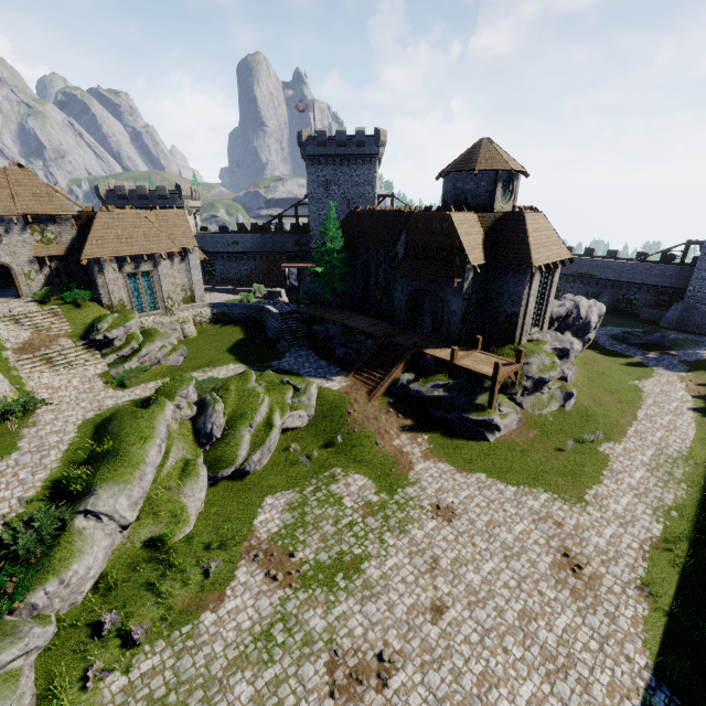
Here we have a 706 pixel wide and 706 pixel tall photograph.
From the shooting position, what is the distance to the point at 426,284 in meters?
25.2

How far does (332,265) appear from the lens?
3572 cm

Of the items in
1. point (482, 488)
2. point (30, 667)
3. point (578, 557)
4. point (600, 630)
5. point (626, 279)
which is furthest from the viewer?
point (626, 279)

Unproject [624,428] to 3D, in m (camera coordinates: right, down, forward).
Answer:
(17.90, 4.97, 23.23)

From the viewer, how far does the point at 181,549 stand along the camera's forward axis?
14539 mm

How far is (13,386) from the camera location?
20.6 metres

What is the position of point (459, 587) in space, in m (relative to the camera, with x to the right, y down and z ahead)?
(4.08, 8.99, 13.54)

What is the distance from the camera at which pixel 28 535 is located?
12.1 m

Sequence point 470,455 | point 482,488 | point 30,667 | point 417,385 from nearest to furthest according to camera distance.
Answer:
point 30,667 → point 482,488 → point 470,455 → point 417,385

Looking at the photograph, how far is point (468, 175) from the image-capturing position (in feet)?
82.8

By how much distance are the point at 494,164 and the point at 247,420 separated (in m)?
23.6

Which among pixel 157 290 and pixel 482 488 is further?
pixel 157 290

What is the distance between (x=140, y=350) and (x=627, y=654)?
93.8 feet

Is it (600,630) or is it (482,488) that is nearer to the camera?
(600,630)

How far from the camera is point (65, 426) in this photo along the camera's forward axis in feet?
60.6

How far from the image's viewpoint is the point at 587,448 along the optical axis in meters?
19.8

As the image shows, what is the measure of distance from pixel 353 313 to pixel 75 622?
87.8 feet

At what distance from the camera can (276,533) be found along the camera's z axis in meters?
15.8

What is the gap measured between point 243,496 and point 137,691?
25.4ft

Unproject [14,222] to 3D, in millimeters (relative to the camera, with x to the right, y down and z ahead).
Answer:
(-24170, -9345, 25234)

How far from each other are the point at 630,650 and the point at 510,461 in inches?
356

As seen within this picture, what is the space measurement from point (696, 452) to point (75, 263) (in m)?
45.6

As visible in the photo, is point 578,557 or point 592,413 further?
point 592,413
